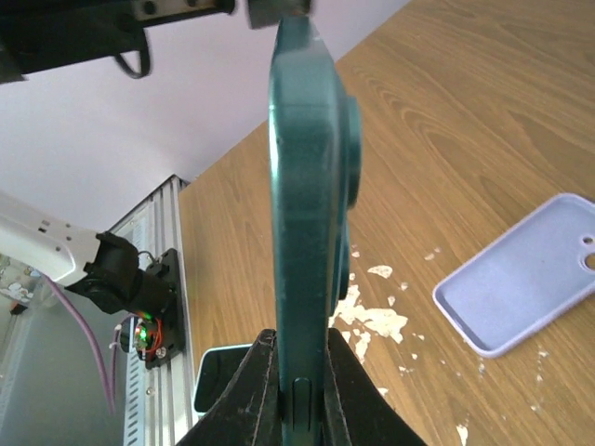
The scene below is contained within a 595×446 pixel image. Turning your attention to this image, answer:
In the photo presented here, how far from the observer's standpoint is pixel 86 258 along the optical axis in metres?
0.441

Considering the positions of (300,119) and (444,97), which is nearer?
(300,119)

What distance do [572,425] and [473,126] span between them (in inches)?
11.82

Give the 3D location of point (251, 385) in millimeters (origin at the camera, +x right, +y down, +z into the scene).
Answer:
(-8, 28, 64)

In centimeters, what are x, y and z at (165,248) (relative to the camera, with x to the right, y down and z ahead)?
(-24.2, 4.4, 65.8)

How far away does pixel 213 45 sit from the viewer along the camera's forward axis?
62.9 cm

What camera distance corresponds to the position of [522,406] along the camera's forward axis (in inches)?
10.37

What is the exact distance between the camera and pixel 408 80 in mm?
517

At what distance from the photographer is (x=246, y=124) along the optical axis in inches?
29.19

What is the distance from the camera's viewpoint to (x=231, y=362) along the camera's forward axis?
42.2cm

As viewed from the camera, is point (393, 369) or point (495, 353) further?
point (393, 369)

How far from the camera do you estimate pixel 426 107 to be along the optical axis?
0.471 meters

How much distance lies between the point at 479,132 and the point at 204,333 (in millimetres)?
420

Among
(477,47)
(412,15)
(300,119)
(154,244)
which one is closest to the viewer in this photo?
(300,119)

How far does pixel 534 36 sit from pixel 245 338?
0.502m

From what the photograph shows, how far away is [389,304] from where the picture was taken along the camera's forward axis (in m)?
0.362

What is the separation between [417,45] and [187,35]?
376mm

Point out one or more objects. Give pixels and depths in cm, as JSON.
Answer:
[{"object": "phone", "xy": [302, 186], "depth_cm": 4.0}, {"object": "case", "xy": [516, 289], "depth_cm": 30.1}]
